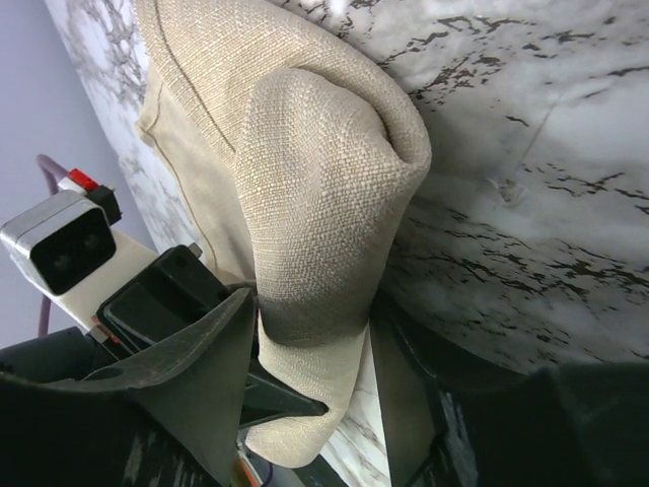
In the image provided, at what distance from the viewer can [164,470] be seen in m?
0.069

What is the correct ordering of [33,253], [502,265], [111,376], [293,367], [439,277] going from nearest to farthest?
[111,376] → [502,265] → [439,277] → [293,367] → [33,253]

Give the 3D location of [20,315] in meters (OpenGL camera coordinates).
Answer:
(-0.473, -0.107, -0.607)

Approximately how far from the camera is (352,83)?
3.97 inches

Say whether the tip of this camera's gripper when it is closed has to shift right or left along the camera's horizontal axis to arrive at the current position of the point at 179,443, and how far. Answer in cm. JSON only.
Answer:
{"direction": "left", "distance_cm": 2.1}

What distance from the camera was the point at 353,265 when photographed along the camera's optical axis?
0.364 ft

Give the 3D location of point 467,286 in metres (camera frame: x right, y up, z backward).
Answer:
(0.039, -0.011, -0.110)

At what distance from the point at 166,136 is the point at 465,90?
24.7cm

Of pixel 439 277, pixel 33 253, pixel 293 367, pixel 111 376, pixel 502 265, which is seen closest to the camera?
pixel 111 376

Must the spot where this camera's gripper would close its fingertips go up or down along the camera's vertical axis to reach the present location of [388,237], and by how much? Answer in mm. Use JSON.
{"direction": "up", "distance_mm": 22}

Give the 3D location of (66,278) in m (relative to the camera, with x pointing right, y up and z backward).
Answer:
(-0.138, -0.017, -0.209)

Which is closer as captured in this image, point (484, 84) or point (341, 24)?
point (484, 84)

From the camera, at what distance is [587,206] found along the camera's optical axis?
0.075 metres

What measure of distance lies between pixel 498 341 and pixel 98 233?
20.4cm

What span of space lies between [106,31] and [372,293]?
31.7 cm

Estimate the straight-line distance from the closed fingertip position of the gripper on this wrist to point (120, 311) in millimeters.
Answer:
116

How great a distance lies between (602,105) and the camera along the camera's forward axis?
66 millimetres

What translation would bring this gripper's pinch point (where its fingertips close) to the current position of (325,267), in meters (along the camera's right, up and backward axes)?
(0.005, 0.013, 0.036)

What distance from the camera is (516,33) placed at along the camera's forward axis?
0.072 metres

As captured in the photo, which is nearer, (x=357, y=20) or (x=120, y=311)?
(x=357, y=20)

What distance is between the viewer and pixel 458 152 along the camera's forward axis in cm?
9.4

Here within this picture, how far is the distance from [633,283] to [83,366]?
0.955 ft

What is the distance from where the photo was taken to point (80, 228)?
203mm

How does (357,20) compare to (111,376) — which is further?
(357,20)

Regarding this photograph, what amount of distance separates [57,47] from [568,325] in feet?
2.205

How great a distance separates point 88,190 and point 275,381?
14.1 centimetres

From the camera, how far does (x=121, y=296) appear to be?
0.685ft
